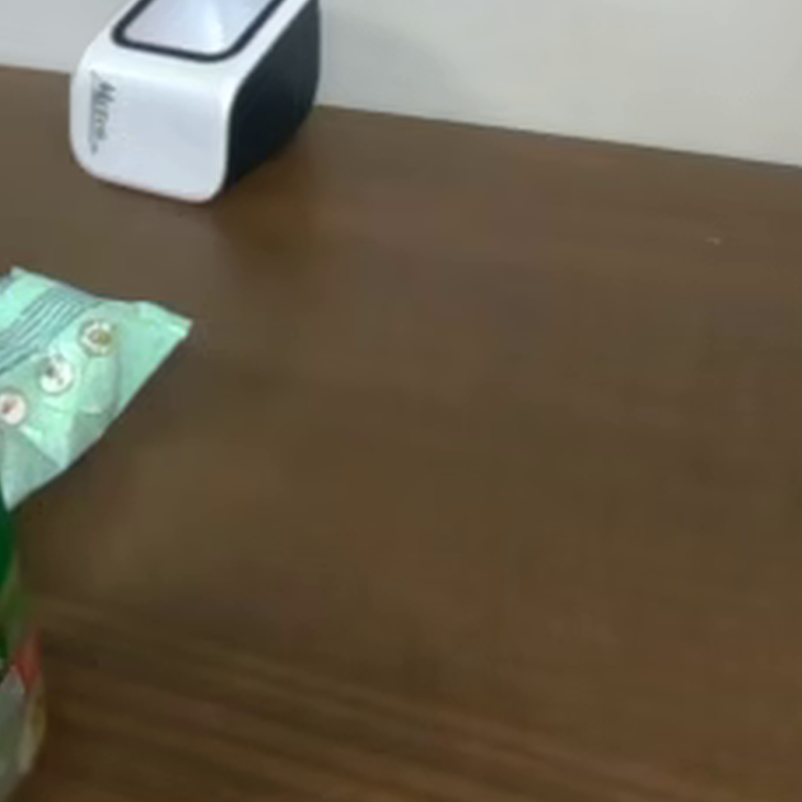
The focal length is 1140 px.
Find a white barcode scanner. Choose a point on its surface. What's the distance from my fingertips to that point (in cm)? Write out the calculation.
Where the fingertips would meet: pixel (421, 672), depth: about 9.5 cm
White barcode scanner: pixel (197, 71), depth: about 52.6 cm
Ahead = object depth - fingertip depth = 52.6 - 9.5 = 43.1 cm
Right of the fingertips: about -10.4 cm
Down from the fingertips: about -11.9 cm
Total distance = sqrt(ahead^2 + right^2 + down^2) = sqrt(43.1^2 + (-10.4)^2 + (-11.9)^2) = 45.9 cm
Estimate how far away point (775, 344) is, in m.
0.457
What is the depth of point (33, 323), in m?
0.369
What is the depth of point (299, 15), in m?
0.564
